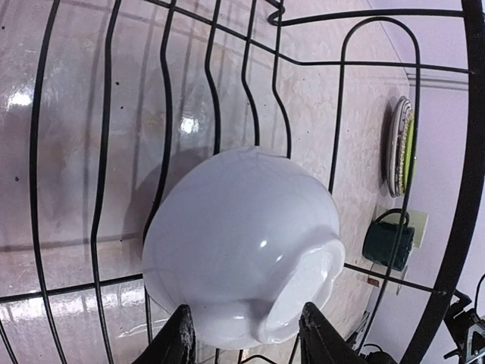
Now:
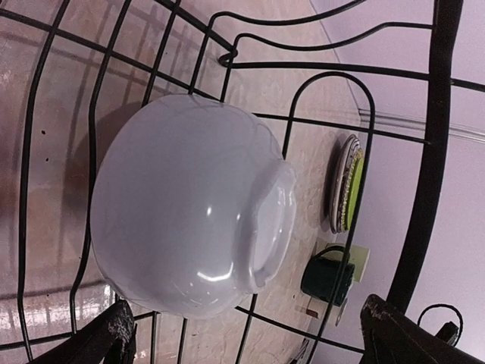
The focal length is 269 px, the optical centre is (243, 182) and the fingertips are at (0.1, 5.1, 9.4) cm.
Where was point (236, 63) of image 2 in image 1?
[285, 21]
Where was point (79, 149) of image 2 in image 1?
[150, 98]
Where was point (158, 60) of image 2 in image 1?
[215, 15]
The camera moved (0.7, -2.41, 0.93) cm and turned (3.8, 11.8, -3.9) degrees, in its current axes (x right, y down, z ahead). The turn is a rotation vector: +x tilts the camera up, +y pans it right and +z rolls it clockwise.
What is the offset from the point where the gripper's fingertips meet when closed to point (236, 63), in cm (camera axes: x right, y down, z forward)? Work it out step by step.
Same point in image 1: (285, 21)
Lens distortion: too large to triangulate
Estimated depth ≈ 18.2 cm
Right of the camera ≈ -0.5 cm
Down from the camera ≈ -8.7 cm
Offset = (right, down, depth) - fingertips = (-0.5, -8.7, 18.2) - (0.1, 5.1, 9.4) = (-0.6, -13.8, 8.8) cm
Between the fingers? no
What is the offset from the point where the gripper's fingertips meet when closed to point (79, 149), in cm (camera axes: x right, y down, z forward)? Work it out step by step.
Same point in image 1: (150, 98)
Lens distortion: too large to triangulate
Estimated depth ≈ 11.3 cm
Right of the camera ≈ -8.0 cm
Down from the camera ≈ -1.6 cm
Offset = (right, down, depth) - fingertips = (-8.0, -1.6, 11.3) - (0.1, 5.1, 9.4) = (-8.1, -6.7, 1.9) cm
Between the fingers? no
